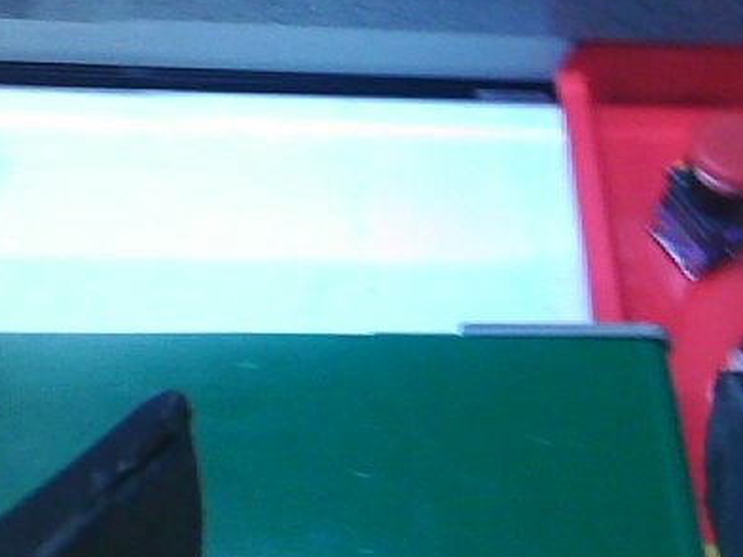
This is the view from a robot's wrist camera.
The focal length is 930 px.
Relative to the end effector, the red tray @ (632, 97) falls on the right.
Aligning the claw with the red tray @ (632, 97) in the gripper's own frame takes 9.4 cm to the right and 5.2 cm down.
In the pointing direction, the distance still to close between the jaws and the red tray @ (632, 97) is 38.4 cm.
